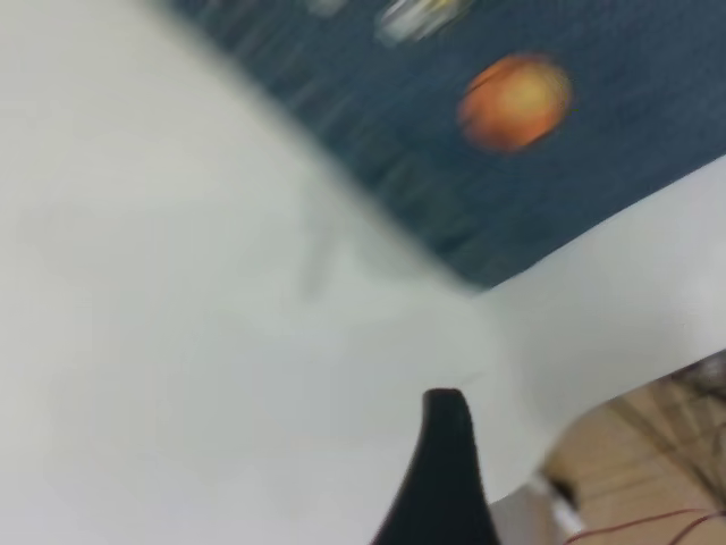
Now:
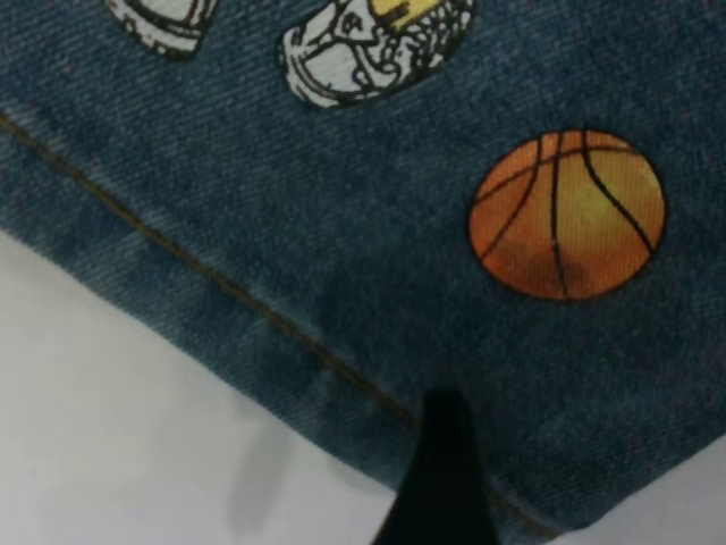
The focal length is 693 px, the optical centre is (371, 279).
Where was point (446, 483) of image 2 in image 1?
on the gripper
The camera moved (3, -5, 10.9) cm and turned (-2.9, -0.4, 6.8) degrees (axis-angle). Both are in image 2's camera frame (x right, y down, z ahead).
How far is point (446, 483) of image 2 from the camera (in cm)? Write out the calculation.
In image 1: it moves with the camera, so can't triangulate
Depth ≈ 9.3 cm
